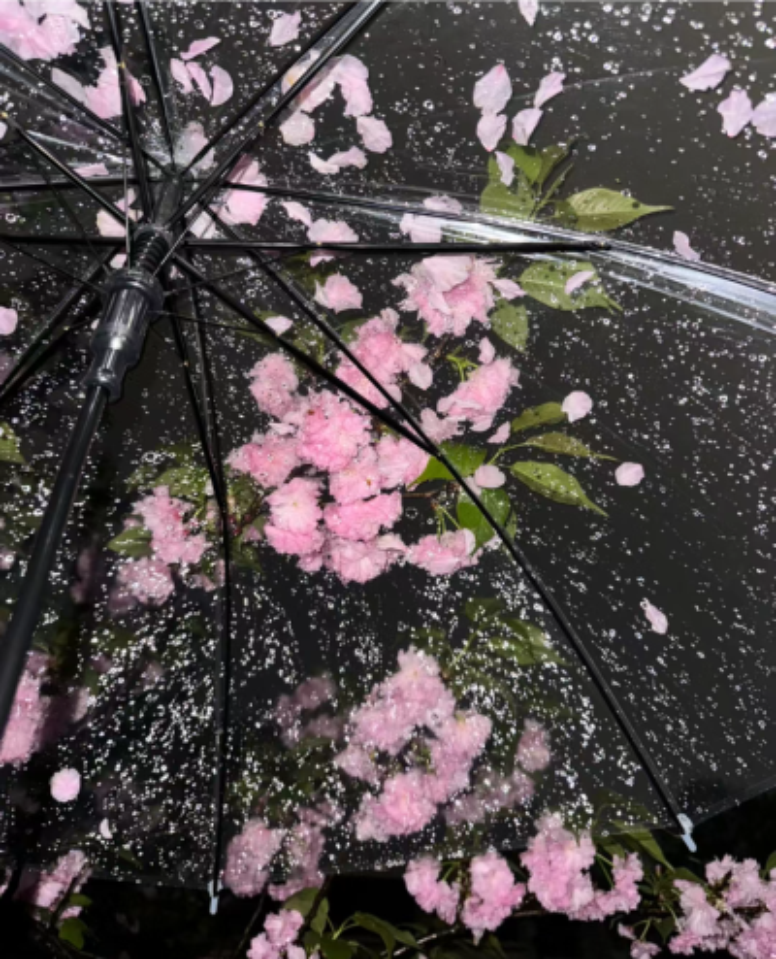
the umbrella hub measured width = 1in
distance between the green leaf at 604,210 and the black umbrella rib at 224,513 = 12in
